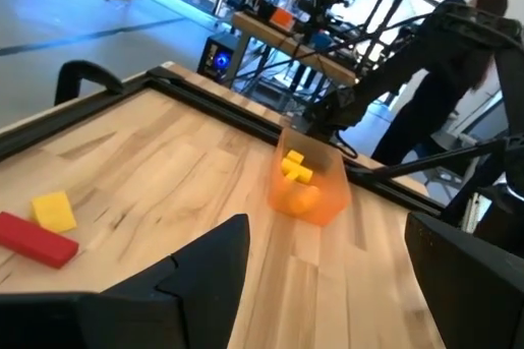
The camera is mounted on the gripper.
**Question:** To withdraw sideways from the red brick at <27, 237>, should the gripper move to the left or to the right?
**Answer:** right

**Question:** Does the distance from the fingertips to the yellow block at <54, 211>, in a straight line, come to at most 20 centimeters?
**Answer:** No

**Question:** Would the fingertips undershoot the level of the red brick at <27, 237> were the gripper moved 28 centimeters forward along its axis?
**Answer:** No

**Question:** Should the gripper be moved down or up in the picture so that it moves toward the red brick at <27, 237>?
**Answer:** down

